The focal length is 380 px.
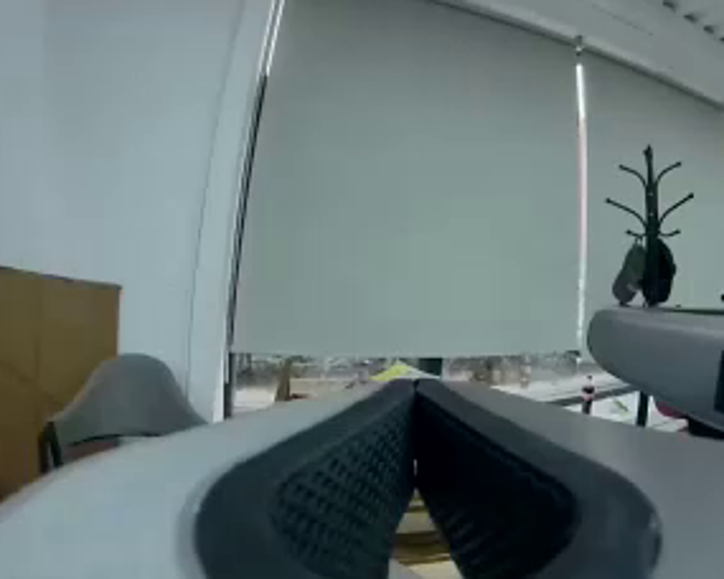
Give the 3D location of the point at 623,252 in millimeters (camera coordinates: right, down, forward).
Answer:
(1499, -154, 1917)

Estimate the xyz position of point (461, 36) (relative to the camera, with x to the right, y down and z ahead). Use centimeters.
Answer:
(49.0, -127.5, 162.3)

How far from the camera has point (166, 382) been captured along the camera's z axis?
4.378ft

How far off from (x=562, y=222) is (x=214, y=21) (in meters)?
1.912

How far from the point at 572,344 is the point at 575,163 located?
0.992m

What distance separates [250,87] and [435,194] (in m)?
0.929

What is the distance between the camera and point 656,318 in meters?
0.112

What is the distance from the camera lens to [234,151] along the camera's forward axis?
4.354 ft

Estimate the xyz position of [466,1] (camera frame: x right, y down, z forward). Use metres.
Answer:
(0.516, -1.469, 1.558)

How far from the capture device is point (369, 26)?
154.5 centimetres

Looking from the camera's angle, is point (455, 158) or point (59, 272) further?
point (455, 158)

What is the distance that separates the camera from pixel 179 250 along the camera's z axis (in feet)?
4.436

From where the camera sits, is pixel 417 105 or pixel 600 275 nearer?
pixel 417 105

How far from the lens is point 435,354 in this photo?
178.1 centimetres

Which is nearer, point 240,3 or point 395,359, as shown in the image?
point 240,3

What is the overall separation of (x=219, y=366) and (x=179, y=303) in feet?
0.938

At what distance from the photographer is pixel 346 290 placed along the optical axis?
1679 millimetres

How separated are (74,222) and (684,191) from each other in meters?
3.331

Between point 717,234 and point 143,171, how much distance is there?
3.477 metres

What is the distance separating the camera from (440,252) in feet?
5.677

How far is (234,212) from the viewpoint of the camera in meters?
1.467
